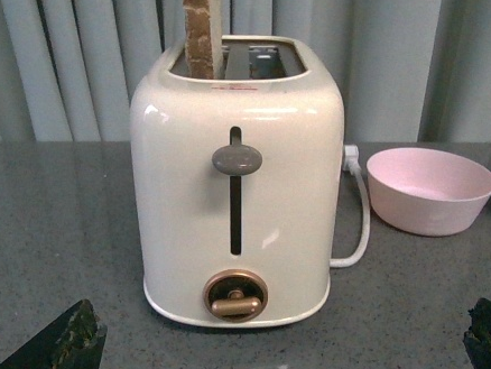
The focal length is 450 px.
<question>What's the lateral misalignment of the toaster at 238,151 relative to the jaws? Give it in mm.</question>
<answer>My estimate is 8 millimeters to the left.</answer>
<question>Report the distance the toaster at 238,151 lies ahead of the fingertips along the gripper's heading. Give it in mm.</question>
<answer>Around 120 millimeters to go.</answer>
